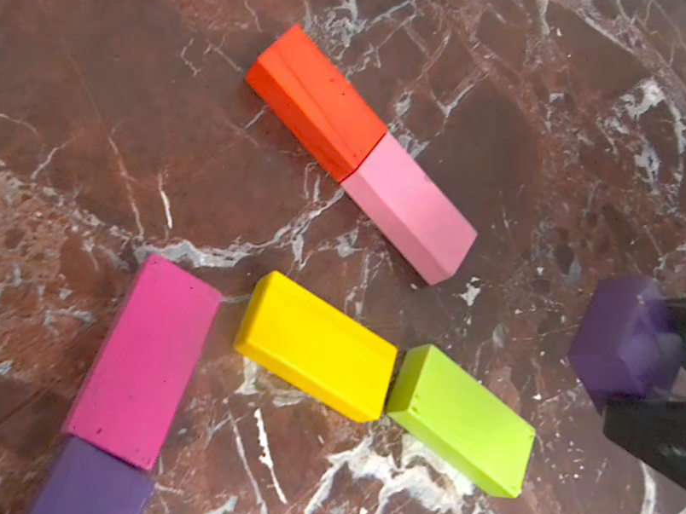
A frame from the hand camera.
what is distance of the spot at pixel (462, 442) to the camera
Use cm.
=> Estimated at 23.5cm.
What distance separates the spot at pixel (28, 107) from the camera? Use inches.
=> Looks like 7.4in.
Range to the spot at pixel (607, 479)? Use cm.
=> It's 29.8cm away.
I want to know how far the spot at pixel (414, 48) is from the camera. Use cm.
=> Approximately 31.2cm.
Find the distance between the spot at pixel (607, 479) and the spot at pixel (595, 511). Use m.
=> About 0.018m, straight-line.
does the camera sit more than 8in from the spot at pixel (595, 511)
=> Yep.
